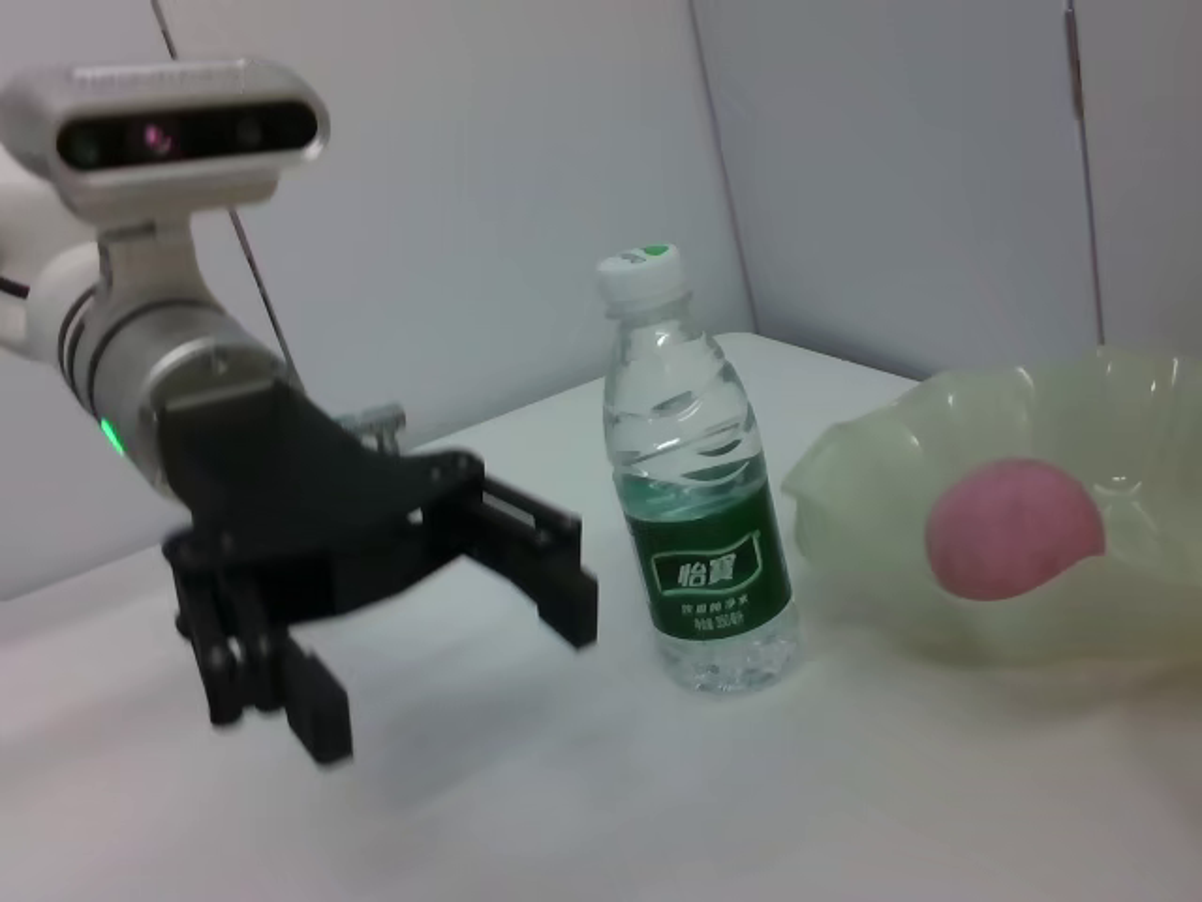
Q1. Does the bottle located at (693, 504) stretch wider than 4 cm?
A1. yes

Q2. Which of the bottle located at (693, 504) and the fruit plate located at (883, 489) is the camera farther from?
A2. fruit plate

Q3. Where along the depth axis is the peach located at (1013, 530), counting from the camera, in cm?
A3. 42.5

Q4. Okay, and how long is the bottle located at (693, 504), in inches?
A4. 7.1

